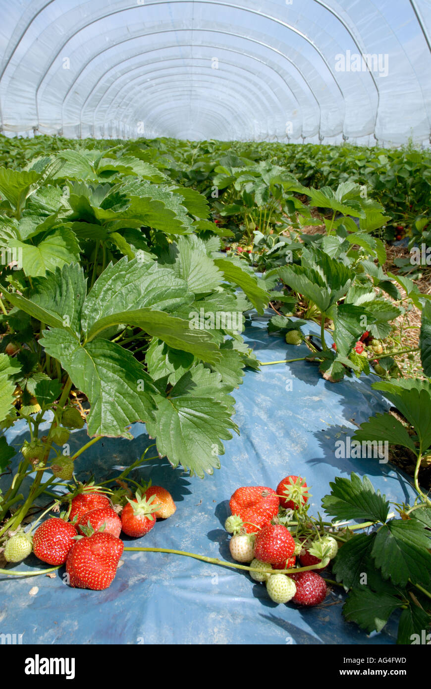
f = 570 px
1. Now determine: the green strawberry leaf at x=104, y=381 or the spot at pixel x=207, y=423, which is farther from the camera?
The spot at pixel x=207, y=423 is further.
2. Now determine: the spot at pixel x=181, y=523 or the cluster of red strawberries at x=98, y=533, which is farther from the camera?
The spot at pixel x=181, y=523 is further.
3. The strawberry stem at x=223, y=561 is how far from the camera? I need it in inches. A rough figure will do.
Somewhere near 15 in.
